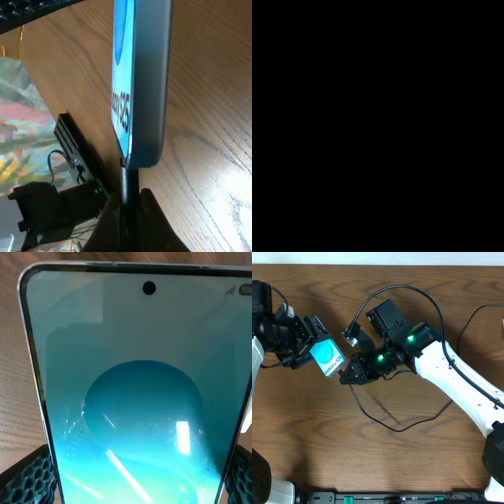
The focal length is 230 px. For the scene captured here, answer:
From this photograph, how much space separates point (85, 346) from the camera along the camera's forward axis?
0.07 meters

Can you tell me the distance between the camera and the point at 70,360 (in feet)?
0.24

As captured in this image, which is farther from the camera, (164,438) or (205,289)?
(164,438)

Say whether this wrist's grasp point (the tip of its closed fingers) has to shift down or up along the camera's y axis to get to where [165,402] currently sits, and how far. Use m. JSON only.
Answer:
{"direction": "up", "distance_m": 0.026}

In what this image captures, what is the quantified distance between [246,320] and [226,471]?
6.0 centimetres

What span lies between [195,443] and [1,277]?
0.21 meters

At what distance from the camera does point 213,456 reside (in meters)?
0.09

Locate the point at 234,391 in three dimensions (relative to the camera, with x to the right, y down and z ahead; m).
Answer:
(0.036, 0.005, 0.074)

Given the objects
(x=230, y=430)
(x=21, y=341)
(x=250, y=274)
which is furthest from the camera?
(x=21, y=341)

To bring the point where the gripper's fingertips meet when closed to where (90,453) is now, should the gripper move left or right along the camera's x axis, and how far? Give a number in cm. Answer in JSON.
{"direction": "left", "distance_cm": 1.8}

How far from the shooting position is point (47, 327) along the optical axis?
70mm

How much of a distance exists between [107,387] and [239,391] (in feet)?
0.14

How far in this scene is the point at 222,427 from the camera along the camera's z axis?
0.08 m

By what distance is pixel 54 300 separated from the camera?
66 millimetres

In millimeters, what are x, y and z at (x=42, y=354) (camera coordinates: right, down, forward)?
(-26, -7, 73)

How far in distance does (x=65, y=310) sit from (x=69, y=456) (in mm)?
55

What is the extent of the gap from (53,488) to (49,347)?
0.06 meters

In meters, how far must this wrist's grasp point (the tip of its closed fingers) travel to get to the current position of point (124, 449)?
0.01

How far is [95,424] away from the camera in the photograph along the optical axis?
0.08m

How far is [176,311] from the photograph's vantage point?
6.5 cm

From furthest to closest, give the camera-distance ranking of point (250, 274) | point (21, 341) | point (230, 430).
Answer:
1. point (21, 341)
2. point (230, 430)
3. point (250, 274)

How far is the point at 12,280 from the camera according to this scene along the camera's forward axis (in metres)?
0.21

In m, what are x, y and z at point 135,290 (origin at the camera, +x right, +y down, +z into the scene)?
(0.003, -0.024, 0.063)

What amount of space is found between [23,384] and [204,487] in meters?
0.22

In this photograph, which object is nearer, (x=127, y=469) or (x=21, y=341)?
(x=127, y=469)

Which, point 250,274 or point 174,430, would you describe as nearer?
point 250,274

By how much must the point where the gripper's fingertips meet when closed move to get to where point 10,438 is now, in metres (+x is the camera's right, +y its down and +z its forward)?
(-0.137, 0.036, 0.173)
